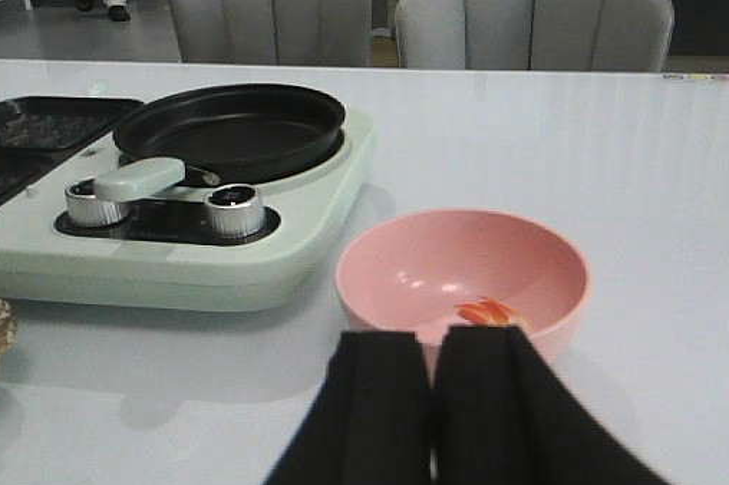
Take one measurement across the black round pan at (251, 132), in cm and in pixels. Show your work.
True span ≈ 15.8 cm
Edges: (114, 140), (340, 129)
Apparent span = √((340 − 114)² + (140 − 129)²) = 226 px
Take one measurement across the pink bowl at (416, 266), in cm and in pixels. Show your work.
True span ≈ 12.7 cm
Edges: (339, 294), (589, 279)
Apparent span = √((589 − 339)² + (294 − 279)²) = 250 px
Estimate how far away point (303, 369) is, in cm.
38.6
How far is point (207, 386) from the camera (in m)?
0.375
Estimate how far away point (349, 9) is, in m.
1.688
